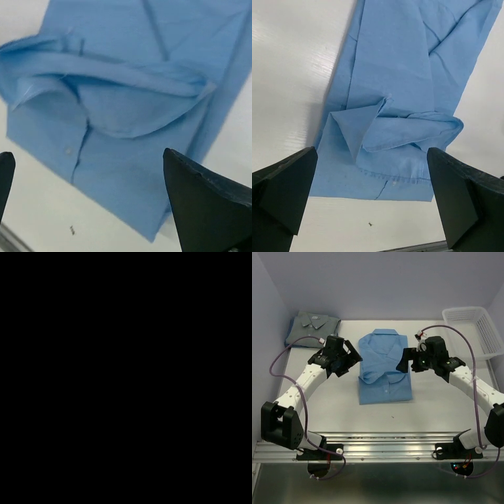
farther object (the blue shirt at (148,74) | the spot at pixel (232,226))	The blue shirt at (148,74)
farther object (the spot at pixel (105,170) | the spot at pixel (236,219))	The spot at pixel (105,170)
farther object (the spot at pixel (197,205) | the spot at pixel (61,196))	The spot at pixel (61,196)
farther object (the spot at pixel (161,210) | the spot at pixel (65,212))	The spot at pixel (65,212)
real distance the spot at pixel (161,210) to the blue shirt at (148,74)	15.0 cm
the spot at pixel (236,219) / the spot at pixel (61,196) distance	30.8 cm
